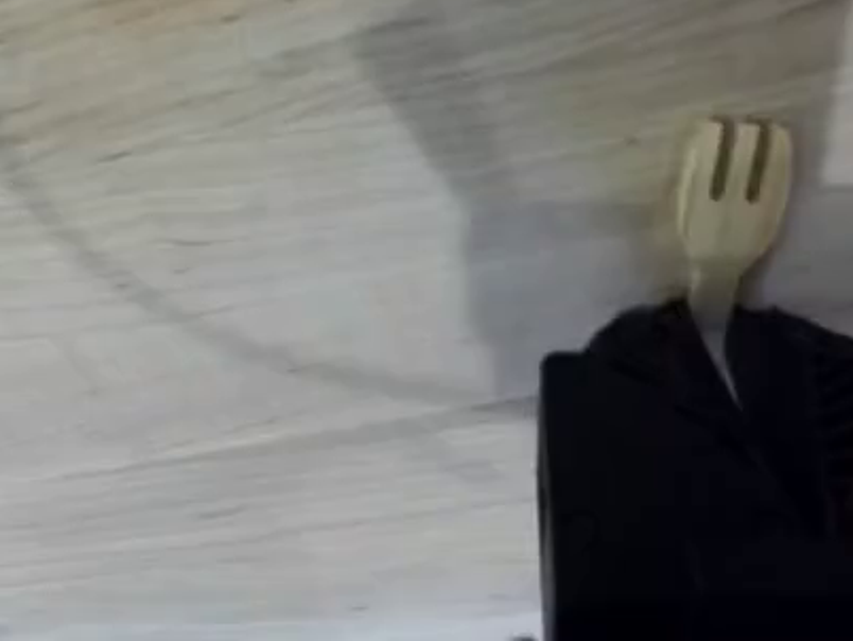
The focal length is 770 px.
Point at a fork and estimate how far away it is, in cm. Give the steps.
Position in the image: (728, 215)
Opposite edges: (676, 234), (770, 250)
Span in pixels = sqrt((770 - 676)**2 + (250 - 234)**2) = 95 px
True span ~ 2.5 cm
Depth = focal length * true span / span in pixels = 770 * 2.5 / 95 = 20.3 cm
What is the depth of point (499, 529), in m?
0.246
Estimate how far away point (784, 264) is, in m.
0.199
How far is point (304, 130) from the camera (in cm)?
18.2
